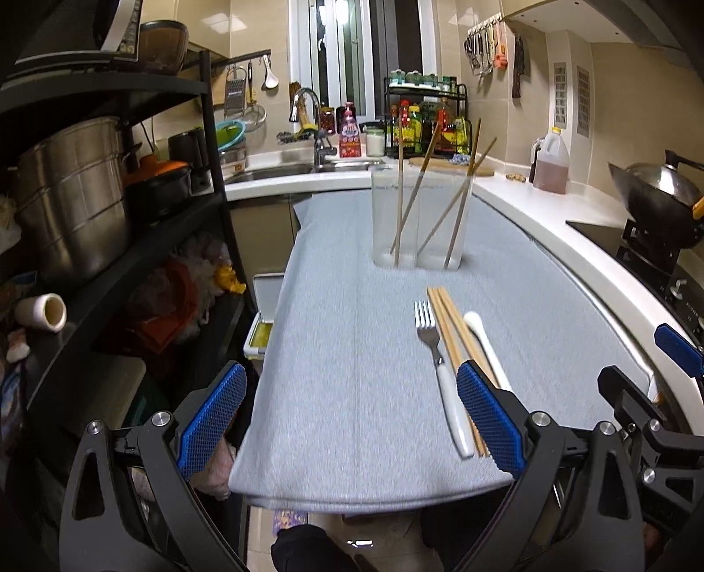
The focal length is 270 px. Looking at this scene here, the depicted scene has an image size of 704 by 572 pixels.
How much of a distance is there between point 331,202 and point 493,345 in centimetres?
58.6

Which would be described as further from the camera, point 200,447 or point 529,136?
point 529,136

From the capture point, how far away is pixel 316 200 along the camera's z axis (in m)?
0.756

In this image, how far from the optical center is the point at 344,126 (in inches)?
44.71

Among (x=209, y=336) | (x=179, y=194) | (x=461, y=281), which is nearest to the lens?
(x=461, y=281)

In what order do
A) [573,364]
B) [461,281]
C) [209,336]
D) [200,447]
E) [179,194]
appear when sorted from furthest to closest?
[209,336] > [179,194] > [461,281] > [573,364] > [200,447]

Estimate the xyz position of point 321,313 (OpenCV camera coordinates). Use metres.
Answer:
(-0.039, 0.034, 0.340)

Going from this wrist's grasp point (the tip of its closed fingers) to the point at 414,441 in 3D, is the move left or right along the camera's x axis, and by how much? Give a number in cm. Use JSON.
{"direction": "right", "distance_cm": 5.2}

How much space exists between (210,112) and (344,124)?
70.0 cm

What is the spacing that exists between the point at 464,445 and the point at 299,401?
0.152 metres

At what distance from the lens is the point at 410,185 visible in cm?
35.2

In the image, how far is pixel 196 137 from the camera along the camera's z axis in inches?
28.88

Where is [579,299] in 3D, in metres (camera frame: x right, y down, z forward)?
(0.368, 0.021, 0.325)

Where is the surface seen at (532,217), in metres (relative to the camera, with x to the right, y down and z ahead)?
(0.395, -0.152, 0.487)

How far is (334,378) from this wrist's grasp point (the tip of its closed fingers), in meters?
0.137

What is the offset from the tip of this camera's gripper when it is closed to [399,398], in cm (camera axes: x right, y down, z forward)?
(4.4, 6.9, 10.1)

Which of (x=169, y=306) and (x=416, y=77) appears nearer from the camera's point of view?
(x=169, y=306)

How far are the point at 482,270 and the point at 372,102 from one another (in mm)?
1231

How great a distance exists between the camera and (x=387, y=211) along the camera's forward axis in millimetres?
379

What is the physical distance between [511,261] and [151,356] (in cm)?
79.3

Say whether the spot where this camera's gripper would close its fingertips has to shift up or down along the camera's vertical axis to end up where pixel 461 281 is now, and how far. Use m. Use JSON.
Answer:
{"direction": "up", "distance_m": 0.042}

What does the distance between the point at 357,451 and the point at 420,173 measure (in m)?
0.335

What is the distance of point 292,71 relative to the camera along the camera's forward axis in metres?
1.030

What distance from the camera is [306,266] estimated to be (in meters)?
0.443

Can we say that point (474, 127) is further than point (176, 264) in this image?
Yes

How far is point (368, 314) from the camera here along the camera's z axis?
334 mm

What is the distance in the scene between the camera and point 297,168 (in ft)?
3.809
